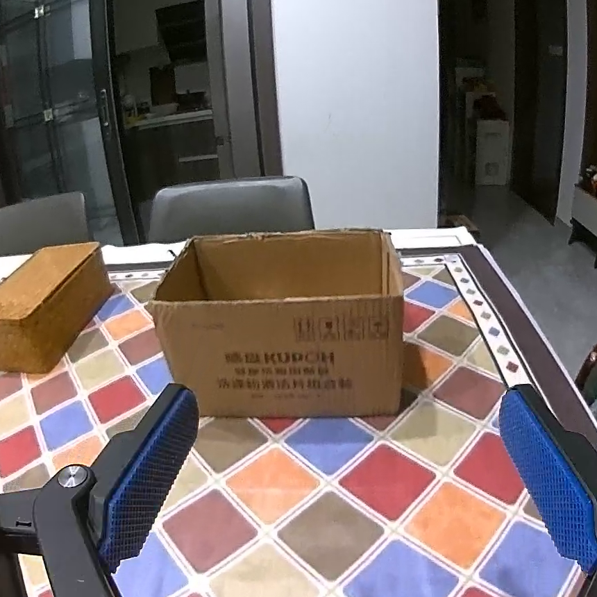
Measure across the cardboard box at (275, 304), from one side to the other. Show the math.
Actual size ≈ 20.1 cm
Edges: (275, 234), (277, 416)
Apparent size = √((277 − 275)² + (416 − 234)²) = 182 px
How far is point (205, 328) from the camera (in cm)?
36.5
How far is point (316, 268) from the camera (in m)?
0.499
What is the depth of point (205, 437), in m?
0.399
